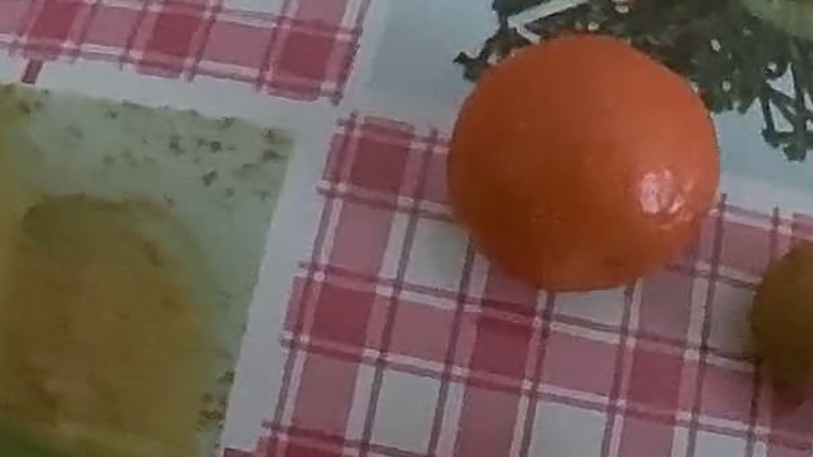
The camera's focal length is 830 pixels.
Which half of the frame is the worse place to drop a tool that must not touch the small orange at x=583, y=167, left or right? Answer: Right
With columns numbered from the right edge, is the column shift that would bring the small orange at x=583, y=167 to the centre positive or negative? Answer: Positive
